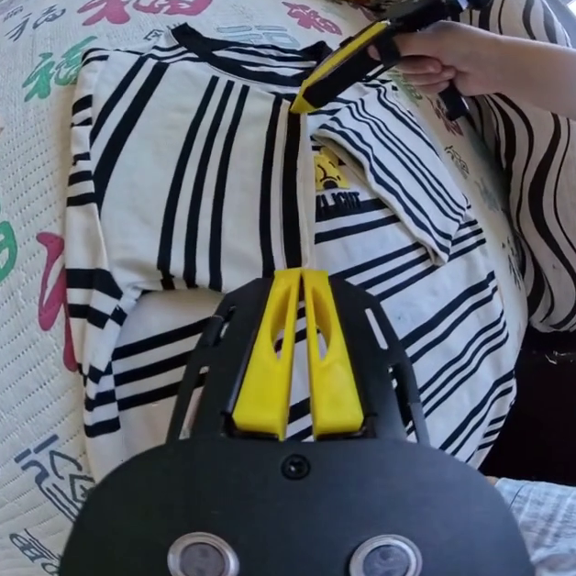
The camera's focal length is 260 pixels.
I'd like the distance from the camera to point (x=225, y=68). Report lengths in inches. 8.3 in, roughly.
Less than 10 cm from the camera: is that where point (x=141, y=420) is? No
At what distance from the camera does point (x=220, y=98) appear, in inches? Close to 7.9 in.
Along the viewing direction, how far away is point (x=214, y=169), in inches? It's roughly 7.5 in from the lens.
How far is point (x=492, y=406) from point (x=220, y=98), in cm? They're about 50.6 cm apart.
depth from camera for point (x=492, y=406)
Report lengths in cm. Roughly 27.3 cm from the viewpoint.
